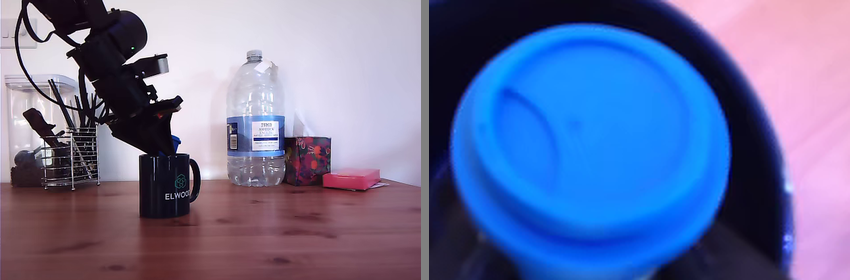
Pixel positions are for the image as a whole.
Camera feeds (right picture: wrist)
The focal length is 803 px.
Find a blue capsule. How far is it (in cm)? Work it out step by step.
Location: (590, 152)
Endpoints: (494, 243), (687, 63)
Span in the image = √((687 − 494)² + (243 − 63)²) = 264 px
Real span ≈ 3.4 cm
Distance = focal length × real span ÷ span in the image = 803 × 3.4 ÷ 264 = 10.3 cm
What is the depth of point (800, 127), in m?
0.229
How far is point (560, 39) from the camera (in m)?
0.108
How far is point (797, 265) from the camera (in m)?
0.217
